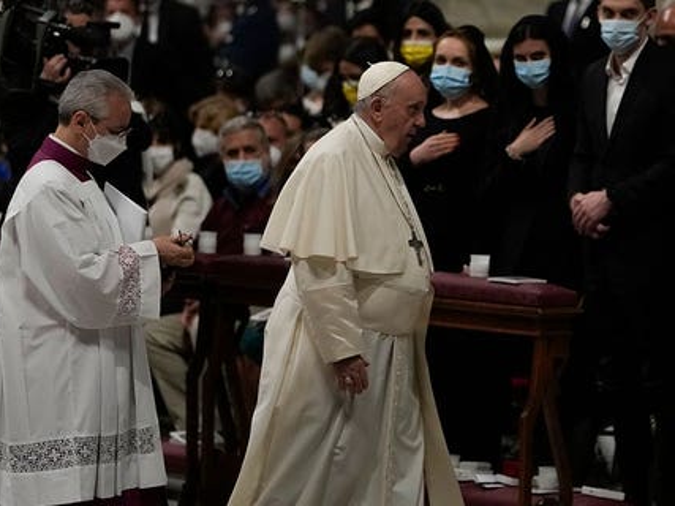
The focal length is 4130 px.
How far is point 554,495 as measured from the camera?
17.2 m

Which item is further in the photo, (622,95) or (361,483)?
(622,95)

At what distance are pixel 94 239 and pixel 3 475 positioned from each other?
0.92 metres

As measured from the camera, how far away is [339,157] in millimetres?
14828

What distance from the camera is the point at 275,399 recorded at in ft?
49.2

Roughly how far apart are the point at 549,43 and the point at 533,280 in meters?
2.32

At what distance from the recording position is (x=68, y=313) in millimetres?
14895

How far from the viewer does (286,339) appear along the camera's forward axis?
49.3 feet

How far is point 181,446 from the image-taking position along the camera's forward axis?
20075 mm

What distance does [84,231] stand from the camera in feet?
49.3

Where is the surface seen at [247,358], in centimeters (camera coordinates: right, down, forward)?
(-45, 53, 2075)

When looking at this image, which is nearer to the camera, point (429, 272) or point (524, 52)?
point (429, 272)

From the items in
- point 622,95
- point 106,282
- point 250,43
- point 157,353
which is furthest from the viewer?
point 250,43

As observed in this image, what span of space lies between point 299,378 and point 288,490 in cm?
41

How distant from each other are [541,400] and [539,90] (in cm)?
299

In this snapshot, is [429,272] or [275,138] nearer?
[429,272]

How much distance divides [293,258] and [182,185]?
9.07 m

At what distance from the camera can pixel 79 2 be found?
769 inches

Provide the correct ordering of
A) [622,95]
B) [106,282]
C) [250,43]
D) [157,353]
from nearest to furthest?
1. [106,282]
2. [622,95]
3. [157,353]
4. [250,43]

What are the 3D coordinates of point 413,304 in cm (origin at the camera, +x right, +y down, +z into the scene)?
(28, 19, 1506)

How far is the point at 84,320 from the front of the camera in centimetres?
1492

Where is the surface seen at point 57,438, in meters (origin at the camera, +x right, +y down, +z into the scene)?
(-1.02, 0.68, 15.06)

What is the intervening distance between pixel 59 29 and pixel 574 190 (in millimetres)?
2361
